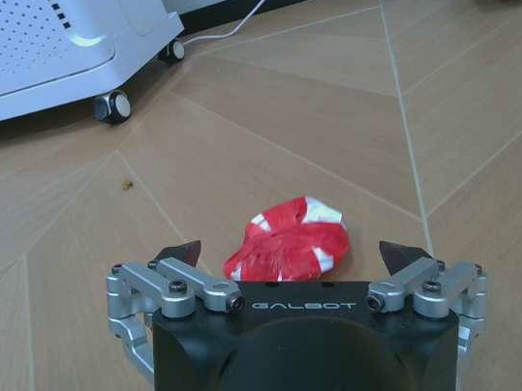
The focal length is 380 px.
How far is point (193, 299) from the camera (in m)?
0.125
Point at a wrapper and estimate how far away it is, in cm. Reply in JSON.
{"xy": [291, 238], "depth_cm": 25.5}
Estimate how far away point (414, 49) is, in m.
0.527
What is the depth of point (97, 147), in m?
0.595
